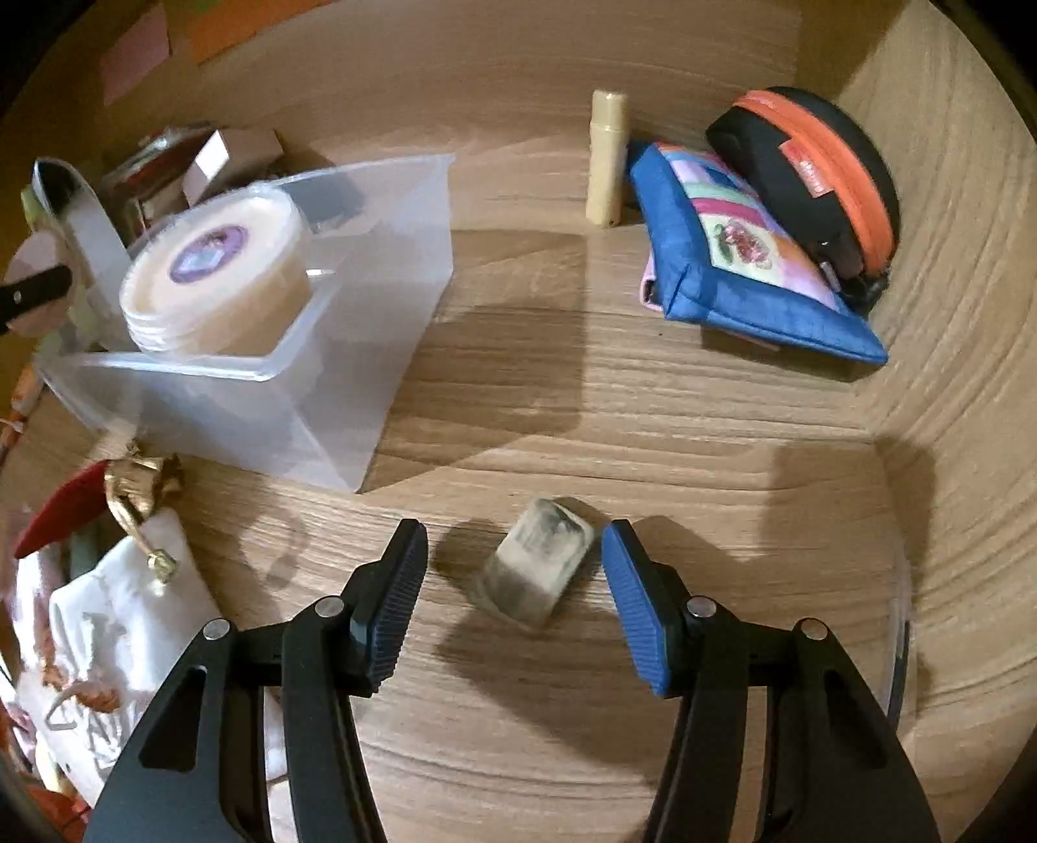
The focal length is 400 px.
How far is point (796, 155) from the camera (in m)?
0.112
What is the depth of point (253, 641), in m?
0.066
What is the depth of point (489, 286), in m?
0.219
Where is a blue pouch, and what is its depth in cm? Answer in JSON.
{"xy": [746, 259], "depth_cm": 13.4}
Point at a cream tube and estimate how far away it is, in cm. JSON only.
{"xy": [606, 162], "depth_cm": 21.3}
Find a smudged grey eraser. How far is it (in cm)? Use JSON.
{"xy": [538, 570], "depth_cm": 11.8}
